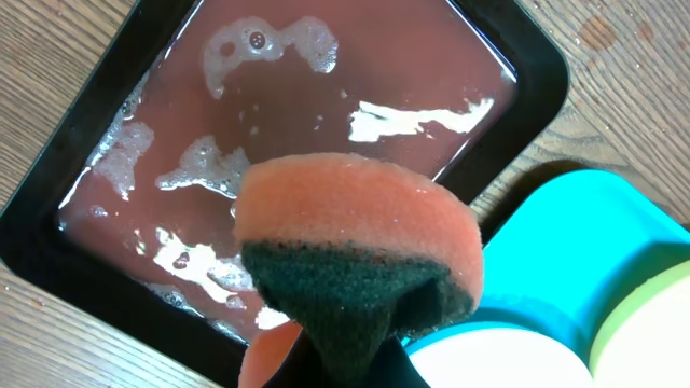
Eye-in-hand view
The surface at 95,262 or the soapy dark red tray seen at 539,74: which one is nearer the camera?
a. the surface at 95,262 b. the soapy dark red tray seen at 539,74
Answer: b. the soapy dark red tray seen at 539,74
The surface at 395,57 or the surface at 313,326, which one's closer?
a. the surface at 395,57 b. the surface at 313,326
Answer: b. the surface at 313,326
the surface at 633,257 vs the orange sponge seen at 356,243, which is further away
a. the orange sponge seen at 356,243 b. the surface at 633,257
Answer: b. the surface at 633,257
Compute the depth of the surface at 96,261 in camera coordinates.
a. 401 mm b. 722 mm c. 223 mm d. 124 mm
Answer: c. 223 mm
What is the distance between the camera and the surface at 504,56?
a. 135 mm b. 204 mm
Answer: b. 204 mm
